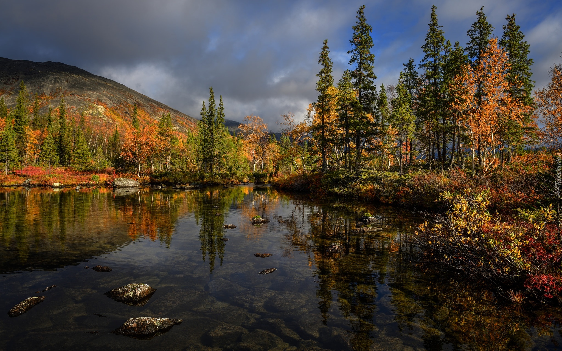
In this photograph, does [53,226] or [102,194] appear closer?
[53,226]

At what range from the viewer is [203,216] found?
66.5 feet

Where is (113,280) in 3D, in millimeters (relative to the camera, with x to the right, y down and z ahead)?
(-5594, 3490, 8664)

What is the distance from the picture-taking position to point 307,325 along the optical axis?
6316 millimetres

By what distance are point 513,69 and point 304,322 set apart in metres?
44.9

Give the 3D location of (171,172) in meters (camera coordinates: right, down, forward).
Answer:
(-25.39, -0.79, 60.19)

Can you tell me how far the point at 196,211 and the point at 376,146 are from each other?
23057 millimetres

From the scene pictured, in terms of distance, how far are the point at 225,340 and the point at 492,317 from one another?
6551mm

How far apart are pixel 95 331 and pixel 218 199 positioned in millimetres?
26438

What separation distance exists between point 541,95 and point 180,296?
26436 mm

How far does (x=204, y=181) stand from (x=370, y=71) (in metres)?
39.2

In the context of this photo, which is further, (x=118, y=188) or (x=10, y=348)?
(x=118, y=188)

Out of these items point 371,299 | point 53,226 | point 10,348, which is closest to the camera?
point 10,348

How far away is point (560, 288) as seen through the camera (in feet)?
21.8

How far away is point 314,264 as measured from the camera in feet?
33.3

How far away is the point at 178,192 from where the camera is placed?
134 feet

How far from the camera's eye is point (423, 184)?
23.0 metres

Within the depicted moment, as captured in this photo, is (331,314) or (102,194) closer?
(331,314)

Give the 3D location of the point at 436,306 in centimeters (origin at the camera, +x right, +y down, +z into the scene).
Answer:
(422, 356, 707)

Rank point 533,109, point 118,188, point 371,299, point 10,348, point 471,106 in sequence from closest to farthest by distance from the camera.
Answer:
point 10,348 → point 371,299 → point 471,106 → point 533,109 → point 118,188

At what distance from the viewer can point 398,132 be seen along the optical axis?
34969 mm

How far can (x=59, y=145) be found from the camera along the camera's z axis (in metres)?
71.1

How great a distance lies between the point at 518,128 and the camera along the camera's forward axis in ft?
105
